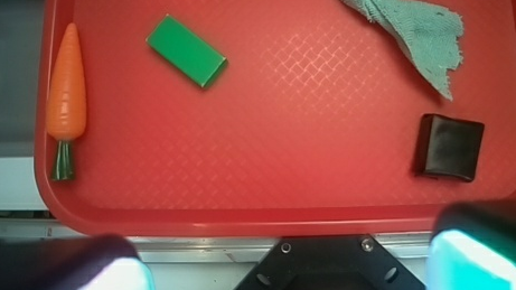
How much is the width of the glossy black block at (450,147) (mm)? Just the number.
46
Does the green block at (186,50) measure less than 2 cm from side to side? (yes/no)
no
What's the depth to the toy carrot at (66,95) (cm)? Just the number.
27.9
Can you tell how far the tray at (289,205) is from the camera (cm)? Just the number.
28.8
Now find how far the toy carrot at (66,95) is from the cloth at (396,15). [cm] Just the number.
26.7
